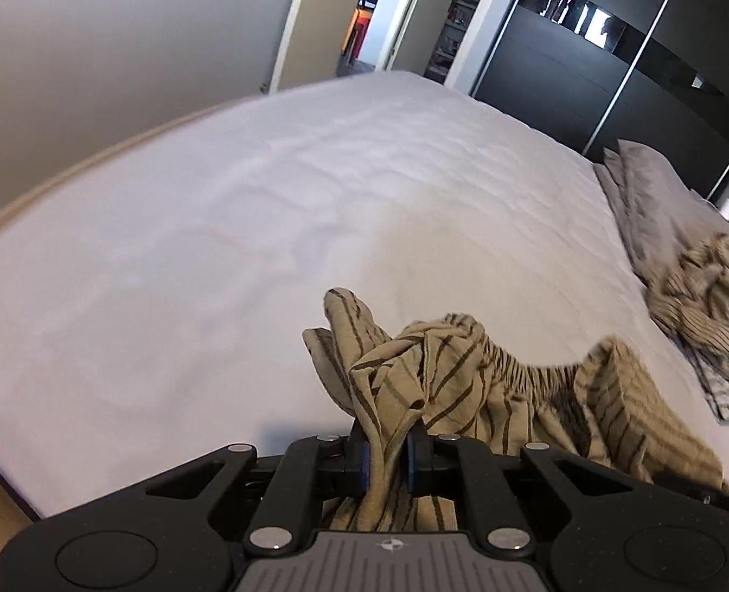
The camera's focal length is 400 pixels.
Q1. Estimate depth: the surface at <541, 75>. In m, please. Number only.
A1. 2.037

Q2. Along the viewing direction, how far away is the surface at <208, 440> in m? Number only.
A2. 0.269

Q3. Tell me how far into the scene the surface at <296, 425> sits, measured from the camera. In m, please. Number only.
A3. 0.299

